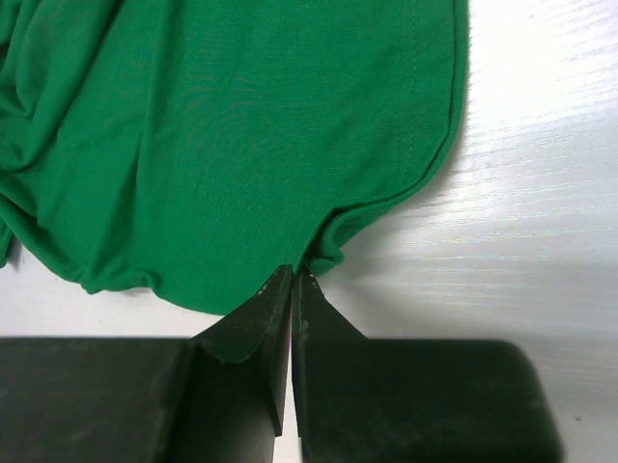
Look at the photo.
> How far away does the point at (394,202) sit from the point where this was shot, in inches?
about 6.0 in
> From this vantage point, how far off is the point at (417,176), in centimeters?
about 14.9 cm
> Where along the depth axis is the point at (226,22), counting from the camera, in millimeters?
about 188 mm
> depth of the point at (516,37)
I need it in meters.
about 0.133 m
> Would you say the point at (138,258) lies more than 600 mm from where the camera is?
no
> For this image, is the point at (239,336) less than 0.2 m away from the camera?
yes
